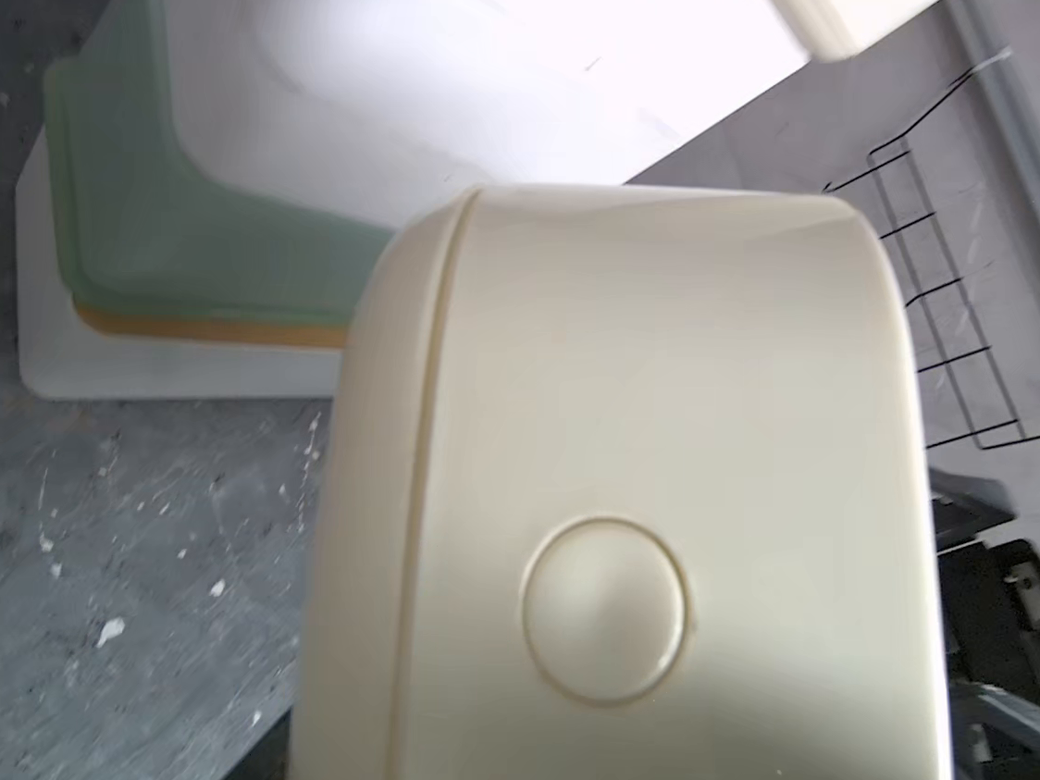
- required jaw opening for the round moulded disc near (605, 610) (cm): 1.6
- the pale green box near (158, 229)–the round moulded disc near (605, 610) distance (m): 0.264
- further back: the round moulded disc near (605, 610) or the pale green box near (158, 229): pale green box
